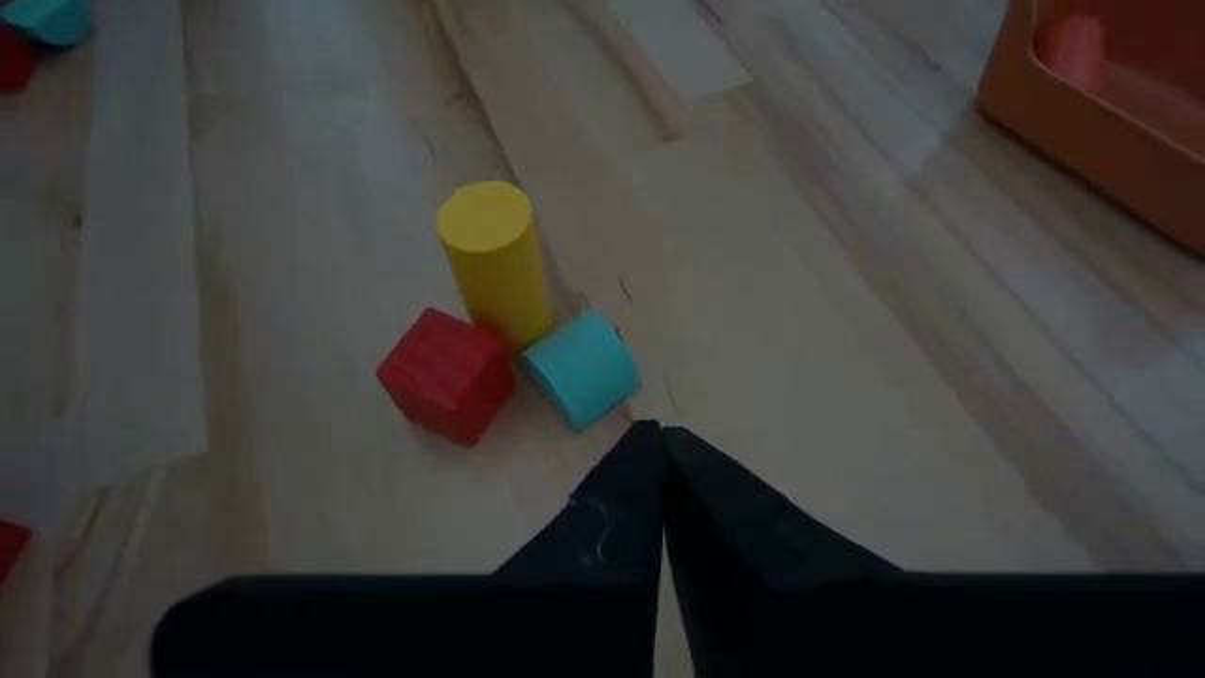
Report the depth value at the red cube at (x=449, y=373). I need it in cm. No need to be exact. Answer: 19 cm
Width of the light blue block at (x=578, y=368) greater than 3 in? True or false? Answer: false
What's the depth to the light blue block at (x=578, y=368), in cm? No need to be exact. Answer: 21 cm
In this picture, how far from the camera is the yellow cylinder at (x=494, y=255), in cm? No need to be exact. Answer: 18 cm
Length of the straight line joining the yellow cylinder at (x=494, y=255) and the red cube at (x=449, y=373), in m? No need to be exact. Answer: 0.04 m
